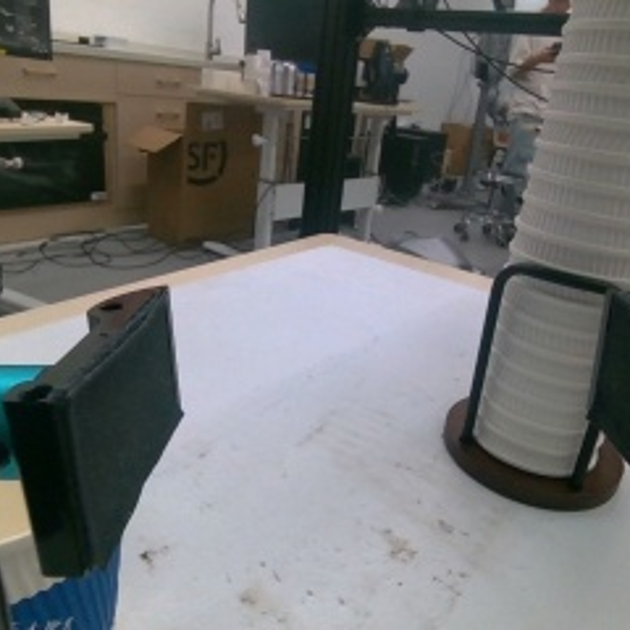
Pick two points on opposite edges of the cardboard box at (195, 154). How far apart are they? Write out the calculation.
Real span ≈ 60.3 cm
Edge pixels: (195, 103), (195, 240)
Apparent span = 240 − 103 = 137 px
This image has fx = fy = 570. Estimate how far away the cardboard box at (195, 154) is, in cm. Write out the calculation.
Distance from the camera = focal length × real span ÷ apparent span = 570 × 60.3 ÷ 137 = 250.9 cm
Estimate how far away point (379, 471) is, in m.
0.326
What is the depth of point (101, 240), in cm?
261.0
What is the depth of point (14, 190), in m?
2.378
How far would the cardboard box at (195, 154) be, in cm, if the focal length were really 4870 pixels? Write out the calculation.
Distance from the camera = focal length × real span ÷ apparent span = 4870 × 60.3 ÷ 137 = 2143.5 cm
